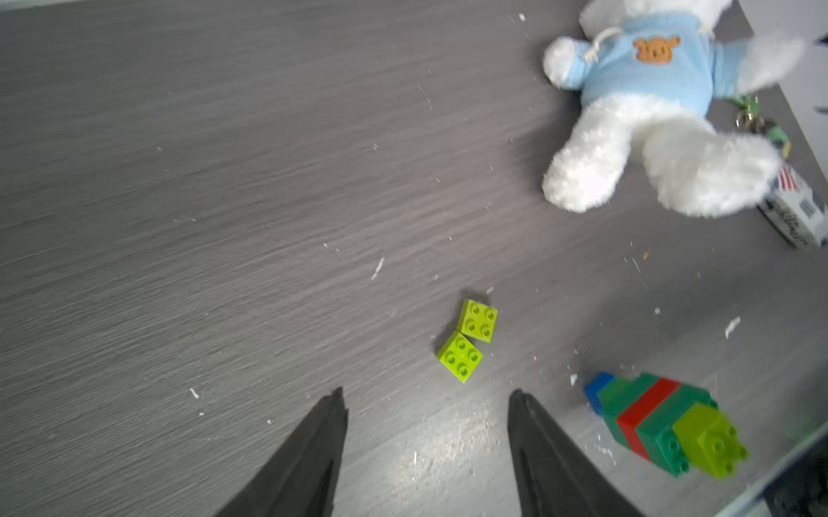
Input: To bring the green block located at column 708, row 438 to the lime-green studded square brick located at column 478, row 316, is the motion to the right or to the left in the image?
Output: left
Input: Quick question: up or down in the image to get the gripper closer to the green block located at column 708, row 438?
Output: down
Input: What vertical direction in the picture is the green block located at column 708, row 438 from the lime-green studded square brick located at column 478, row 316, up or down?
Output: down
